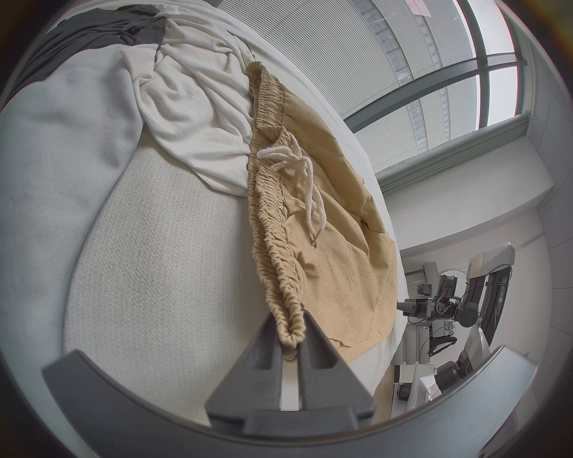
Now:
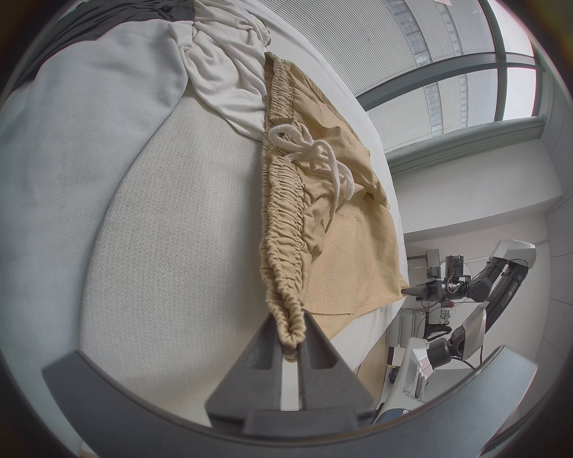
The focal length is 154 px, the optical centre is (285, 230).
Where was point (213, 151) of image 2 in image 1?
[178, 225]
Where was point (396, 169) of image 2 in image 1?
[386, 187]
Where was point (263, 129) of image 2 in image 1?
[245, 182]
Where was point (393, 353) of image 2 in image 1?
[399, 371]
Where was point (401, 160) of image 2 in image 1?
[391, 178]
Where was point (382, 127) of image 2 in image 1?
[370, 148]
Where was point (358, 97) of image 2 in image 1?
[345, 119]
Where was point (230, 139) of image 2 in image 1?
[202, 201]
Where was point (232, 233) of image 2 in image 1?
[212, 334]
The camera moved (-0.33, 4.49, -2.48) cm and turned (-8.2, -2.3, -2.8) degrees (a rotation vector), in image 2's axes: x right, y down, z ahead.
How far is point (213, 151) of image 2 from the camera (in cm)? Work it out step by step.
Same point in image 1: (178, 225)
Lens distortion: too large to triangulate
Depth by eye: about 10.8 cm
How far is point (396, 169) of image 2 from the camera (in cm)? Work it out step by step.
Same point in image 1: (386, 187)
Lens distortion: too large to triangulate
Depth by eye: about 150.2 cm
